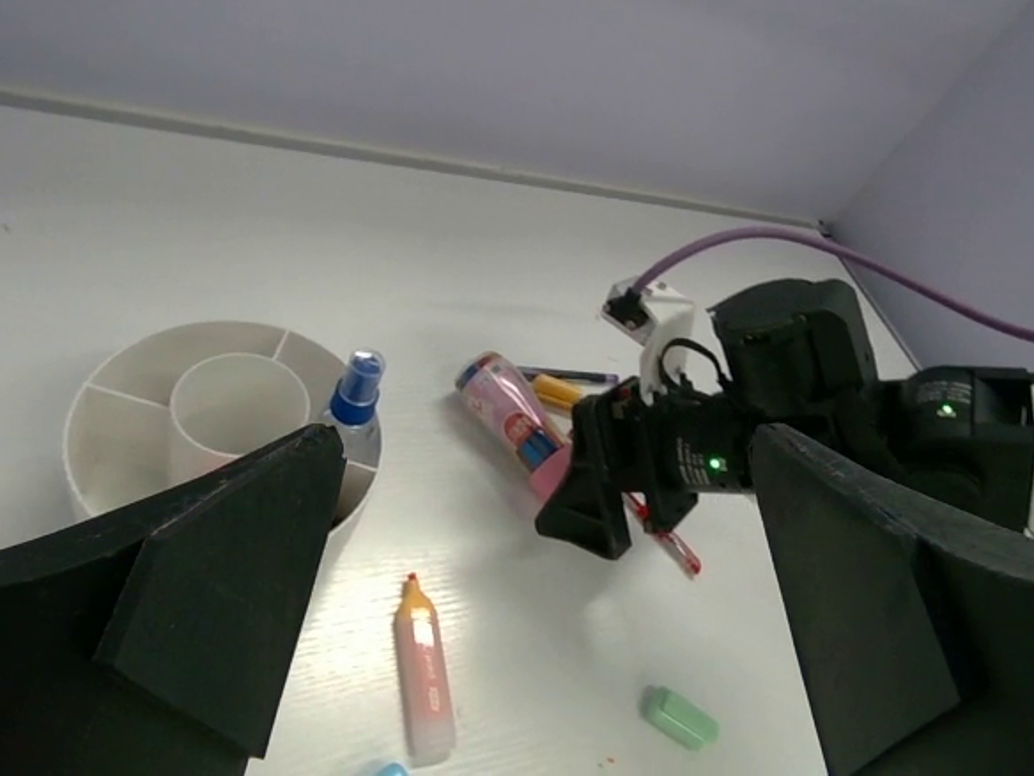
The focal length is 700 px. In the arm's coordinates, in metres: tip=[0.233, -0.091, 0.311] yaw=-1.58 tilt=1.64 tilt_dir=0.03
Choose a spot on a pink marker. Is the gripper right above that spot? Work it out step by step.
Pink marker: pixel (431, 727)
Going straight down, the gripper lands at: (322, 765)
Gap right in the picture ≈ 0.052 m
Gap up in the picture ≈ 0.022 m
Picture right, in the arm's axes = (cos(yaw), sin(yaw)) = (cos(-1.58), sin(-1.58)) = (-0.009, -1.000)
Picture up, in the arm's axes = (-sin(yaw), cos(yaw)) = (1.000, -0.009)
Move = gap right × picture right + gap up × picture up = 0.052 × (-0.009, -1.000) + 0.022 × (1.000, -0.009) = (0.022, -0.052) m
New position = tip + move = (0.233, -0.091) + (0.022, -0.052) = (0.255, -0.143) m
Distance to move = √(0.022² + (-0.052)²) = 0.056 m
Lined up (within 0.02 m)? 0.056 ≥ 0.02, so no
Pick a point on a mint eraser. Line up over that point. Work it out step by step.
Mint eraser: pixel (666, 709)
Going straight down, the gripper lands at: (322, 765)
Gap right in the picture ≈ 0.202 m
Gap up in the picture ≈ 0.049 m
Picture right, in the arm's axes = (cos(yaw), sin(yaw)) = (cos(-1.58), sin(-1.58)) = (-0.009, -1.000)
Picture up, in the arm's axes = (-sin(yaw), cos(yaw)) = (1.000, -0.009)
Move = gap right × picture right + gap up × picture up = 0.202 × (-0.009, -1.000) + 0.049 × (1.000, -0.009) = (0.047, -0.202) m
New position = tip + move = (0.233, -0.091) + (0.047, -0.202) = (0.280, -0.293) m
Distance to move = √(0.047² + (-0.202)²) = 0.207 m
Already lined up (within 0.02 m)? 0.207 ≥ 0.02, so no
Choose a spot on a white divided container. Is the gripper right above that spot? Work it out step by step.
White divided container: pixel (115, 449)
Going straight down, the gripper lands at: (322, 765)
Gap right in the picture ≈ -0.143 m
Gap up in the picture ≈ 0.119 m
Picture right, in the arm's axes = (cos(yaw), sin(yaw)) = (cos(-1.58), sin(-1.58)) = (-0.009, -1.000)
Picture up, in the arm's axes = (-sin(yaw), cos(yaw)) = (1.000, -0.009)
Move = gap right × picture right + gap up × picture up = -0.143 × (-0.009, -1.000) + 0.119 × (1.000, -0.009) = (0.120, 0.142) m
New position = tip + move = (0.233, -0.091) + (0.120, 0.142) = (0.353, 0.051) m
Distance to move = √(0.120² + 0.142²) = 0.186 m
Lined up (within 0.02 m)? 0.186 ≥ 0.02, so no
